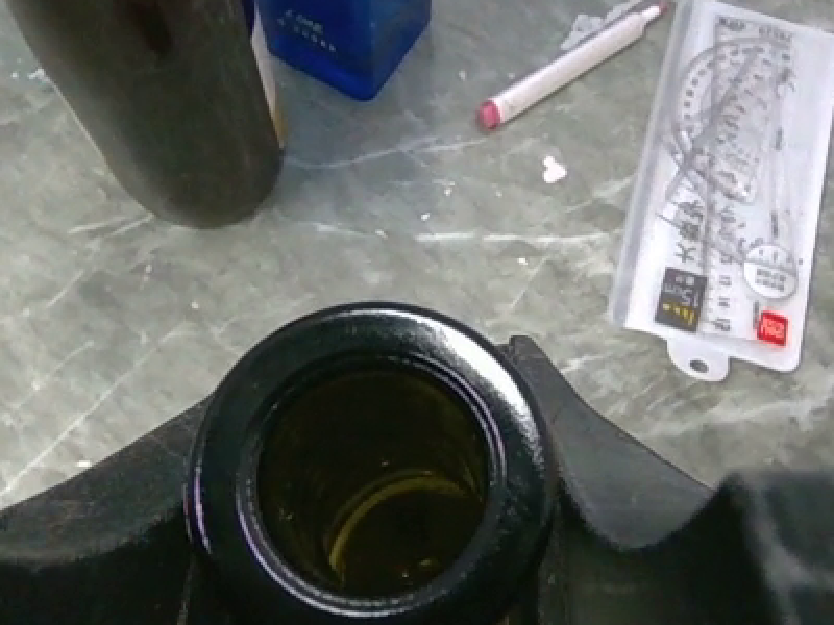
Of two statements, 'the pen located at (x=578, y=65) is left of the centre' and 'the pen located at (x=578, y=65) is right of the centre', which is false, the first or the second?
the first
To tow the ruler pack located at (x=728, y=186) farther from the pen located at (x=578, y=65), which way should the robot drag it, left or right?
right
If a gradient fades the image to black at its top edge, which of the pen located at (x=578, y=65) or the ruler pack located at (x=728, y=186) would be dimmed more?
the pen
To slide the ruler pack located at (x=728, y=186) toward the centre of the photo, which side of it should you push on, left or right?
right
